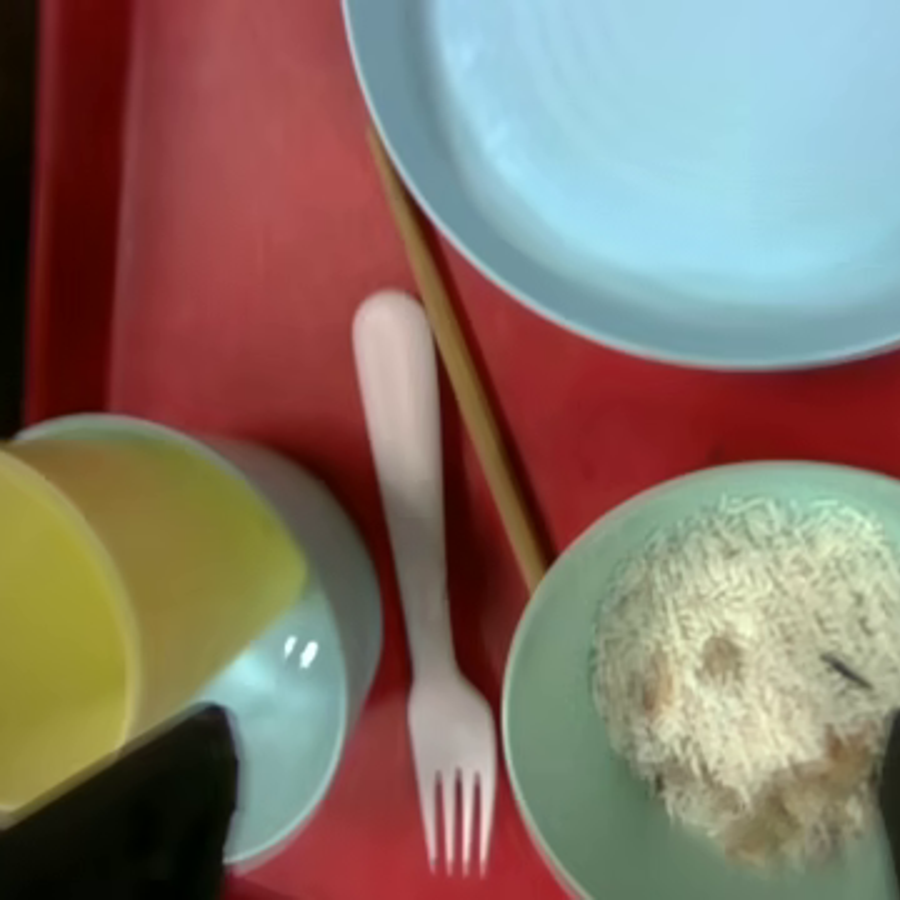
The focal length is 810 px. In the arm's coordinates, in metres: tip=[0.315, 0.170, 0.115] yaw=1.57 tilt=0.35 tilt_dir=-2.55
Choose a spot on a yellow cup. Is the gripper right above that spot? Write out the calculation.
Yellow cup: at (18, 541)
Spot straight below the gripper: (644, 534)
Offset right in the image ≈ -0.124 m
Offset up in the image ≈ 0.005 m
Image right, in the arm's axes = (cos(yaw), sin(yaw)) = (cos(1.57), sin(1.57)) = (0.001, 1.000)
Image up, in the arm's axes = (-sin(yaw), cos(yaw)) = (-1.000, 0.001)
Move = offset right × image right + offset up × image up = -0.124 × (0.001, 1.000) + 0.005 × (-1.000, 0.001) = (-0.005, -0.124) m
New position = tip + move = (0.315, 0.170) + (-0.005, -0.124) = (0.310, 0.046) m
Distance to move = √((-0.005)² + (-0.124)²) = 0.124 m
Lined up (within 0.02 m)? 0.124 ≥ 0.02, so no
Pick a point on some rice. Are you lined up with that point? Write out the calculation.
Rice: at (778, 628)
Spot straight below the gripper: (644, 534)
Offset right in the image ≈ 0.032 m
Offset up in the image ≈ -0.023 m
Image right, in the arm's axes = (cos(yaw), sin(yaw)) = (cos(1.57), sin(1.57)) = (0.001, 1.000)
Image up, in the arm's axes = (-sin(yaw), cos(yaw)) = (-1.000, 0.001)
Move = offset right × image right + offset up × image up = 0.032 × (0.001, 1.000) + (-0.023) × (-1.000, 0.001) = (0.023, 0.032) m
New position = tip + move = (0.315, 0.170) + (0.023, 0.032) = (0.338, 0.202) m
Distance to move = √(0.023² + 0.032²) = 0.039 m
Lined up (within 0.02 m)? 0.039 ≥ 0.02, so no
